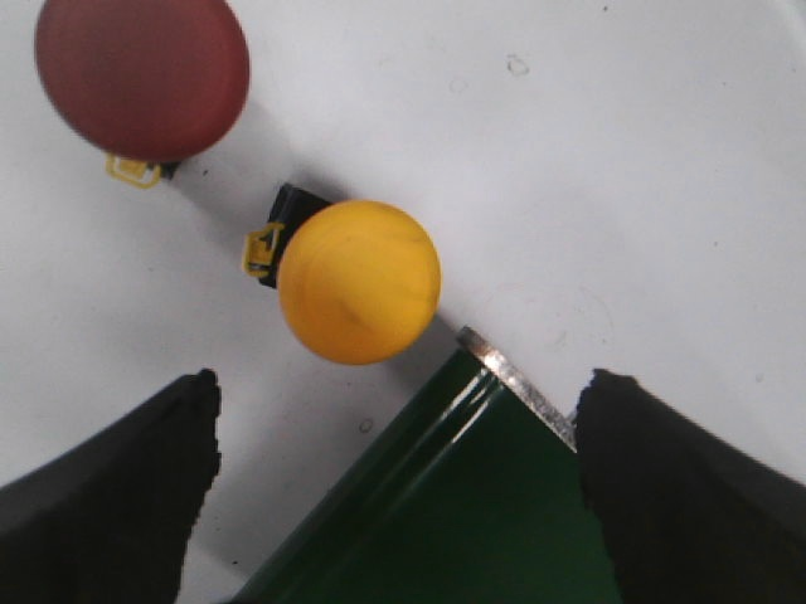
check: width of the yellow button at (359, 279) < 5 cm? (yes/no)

Yes.

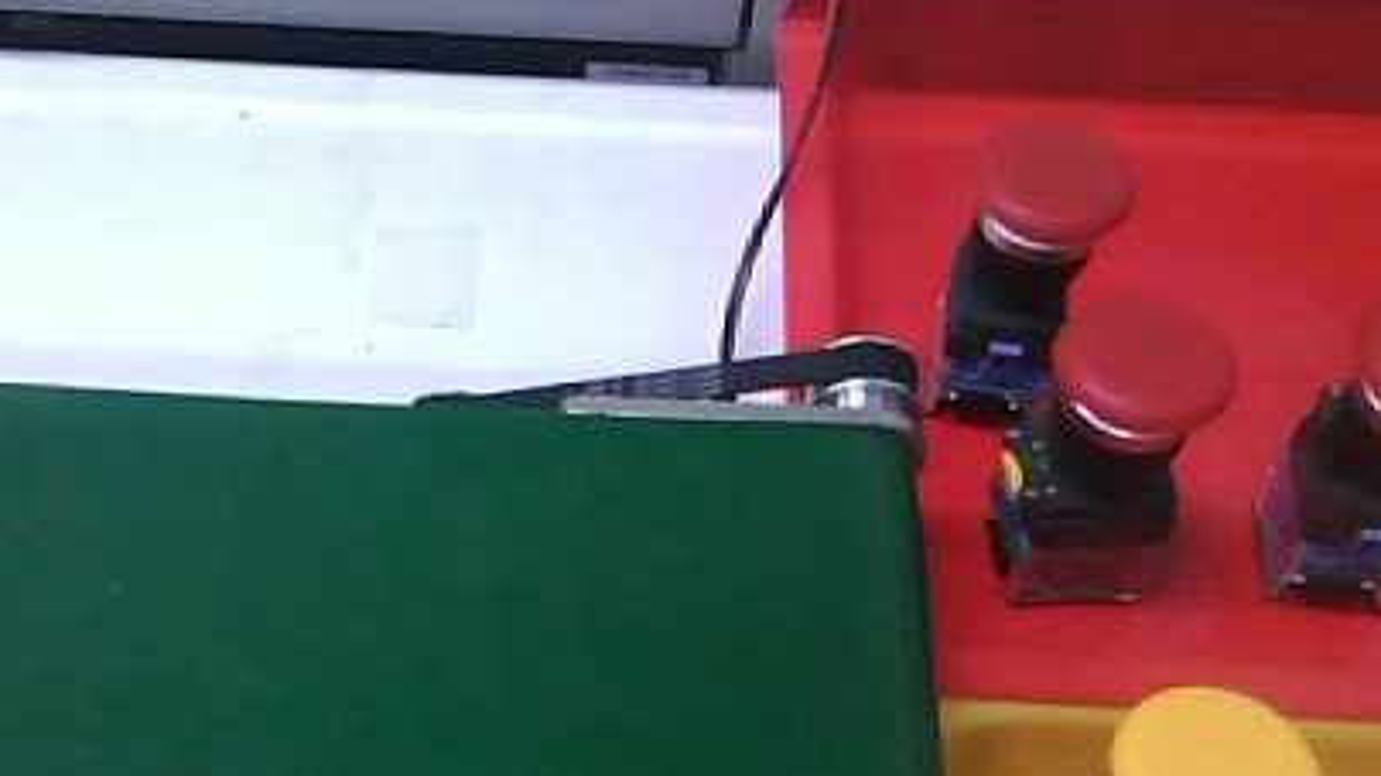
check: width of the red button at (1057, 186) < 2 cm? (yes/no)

No.

